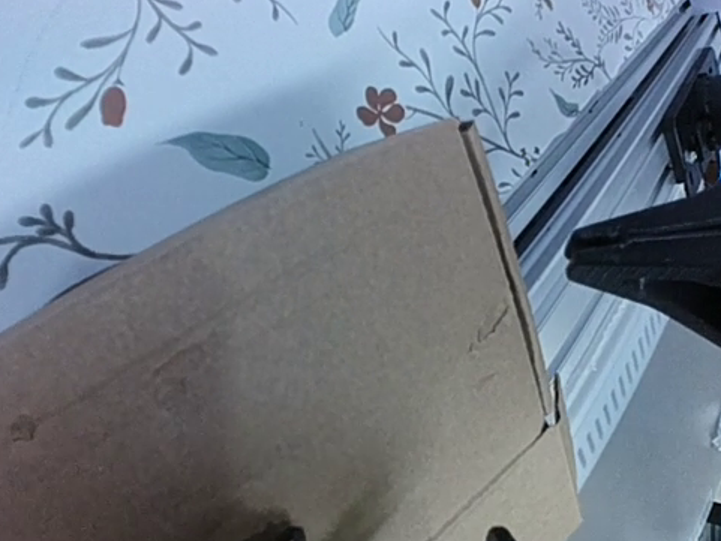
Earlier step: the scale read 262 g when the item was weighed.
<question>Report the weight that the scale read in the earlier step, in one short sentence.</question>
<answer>The scale read 262 g.</answer>
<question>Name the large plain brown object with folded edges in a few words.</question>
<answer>A cardboard box</answer>
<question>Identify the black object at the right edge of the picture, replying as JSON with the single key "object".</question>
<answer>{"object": "gripper finger"}</answer>
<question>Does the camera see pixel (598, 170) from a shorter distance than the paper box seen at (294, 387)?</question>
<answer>No</answer>
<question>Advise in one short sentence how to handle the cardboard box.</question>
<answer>Grip it gently by its edges so the cardboard doesn't crush or bend.</answer>
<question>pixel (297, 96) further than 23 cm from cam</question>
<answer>No</answer>
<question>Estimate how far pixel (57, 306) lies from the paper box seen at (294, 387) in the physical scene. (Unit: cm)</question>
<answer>Approx. 4.6 cm</answer>
